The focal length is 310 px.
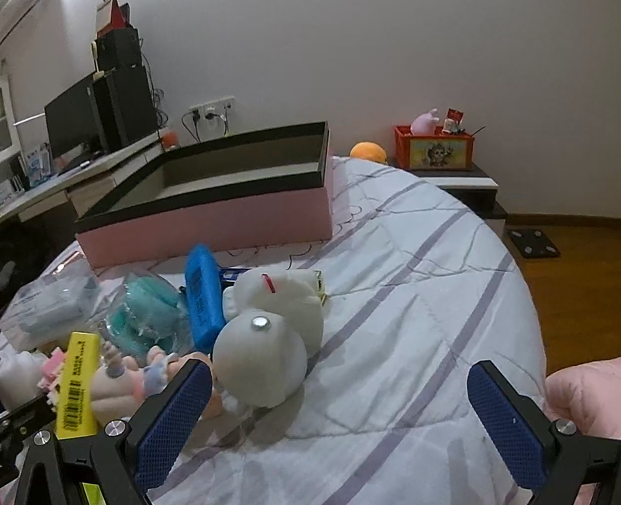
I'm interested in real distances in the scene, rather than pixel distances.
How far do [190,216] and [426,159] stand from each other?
3.795ft

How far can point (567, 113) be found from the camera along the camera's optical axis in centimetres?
109.7

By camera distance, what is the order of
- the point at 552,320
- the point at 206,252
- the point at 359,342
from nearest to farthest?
the point at 359,342 → the point at 206,252 → the point at 552,320

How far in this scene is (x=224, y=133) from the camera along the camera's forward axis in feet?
4.555

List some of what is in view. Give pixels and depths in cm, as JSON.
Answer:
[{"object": "blue box", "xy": [202, 299], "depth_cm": 16.6}, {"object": "red box", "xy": [436, 150], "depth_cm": 115.2}, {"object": "white plush", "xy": [264, 363], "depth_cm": 11.7}, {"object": "pink storage box", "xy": [215, 224], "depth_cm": 25.5}]

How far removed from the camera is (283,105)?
1.313 metres

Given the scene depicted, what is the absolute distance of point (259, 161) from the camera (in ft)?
1.460

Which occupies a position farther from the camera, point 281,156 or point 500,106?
point 500,106

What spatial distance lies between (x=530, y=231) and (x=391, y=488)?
5.894 ft

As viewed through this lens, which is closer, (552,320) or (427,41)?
(552,320)

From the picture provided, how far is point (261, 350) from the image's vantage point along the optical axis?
11.8 centimetres

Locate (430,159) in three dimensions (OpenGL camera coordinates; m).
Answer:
(0.494, 0.399, -1.180)

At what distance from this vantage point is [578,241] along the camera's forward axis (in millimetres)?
1293

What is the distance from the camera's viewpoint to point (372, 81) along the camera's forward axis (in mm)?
1216

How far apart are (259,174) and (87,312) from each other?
30.2 cm

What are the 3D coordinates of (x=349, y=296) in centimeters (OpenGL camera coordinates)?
(2.4, -2.8, -19.1)

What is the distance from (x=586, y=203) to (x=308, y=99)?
1802 mm

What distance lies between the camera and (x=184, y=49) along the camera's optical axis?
1.154 metres
